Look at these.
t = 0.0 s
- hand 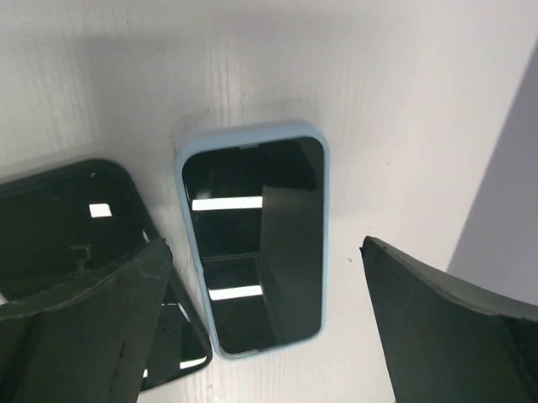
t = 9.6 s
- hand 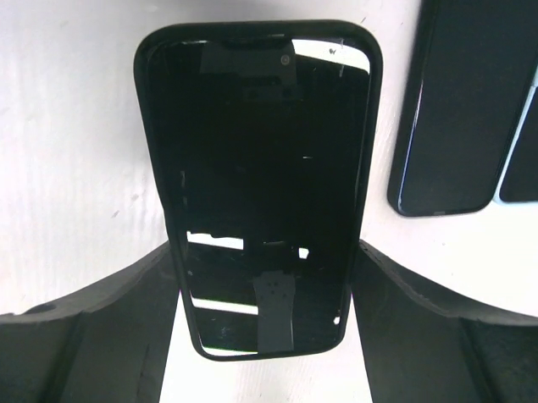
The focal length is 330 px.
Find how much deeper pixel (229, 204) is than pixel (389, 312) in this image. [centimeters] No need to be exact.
2 cm.
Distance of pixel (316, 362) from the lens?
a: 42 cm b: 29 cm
b
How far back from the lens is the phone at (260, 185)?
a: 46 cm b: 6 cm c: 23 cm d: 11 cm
d
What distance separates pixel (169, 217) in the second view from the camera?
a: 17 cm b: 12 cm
b
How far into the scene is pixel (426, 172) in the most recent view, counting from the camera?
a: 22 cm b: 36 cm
a
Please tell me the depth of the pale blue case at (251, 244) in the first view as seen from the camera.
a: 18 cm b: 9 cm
a
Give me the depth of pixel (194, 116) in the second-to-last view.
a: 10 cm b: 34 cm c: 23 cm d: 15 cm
d
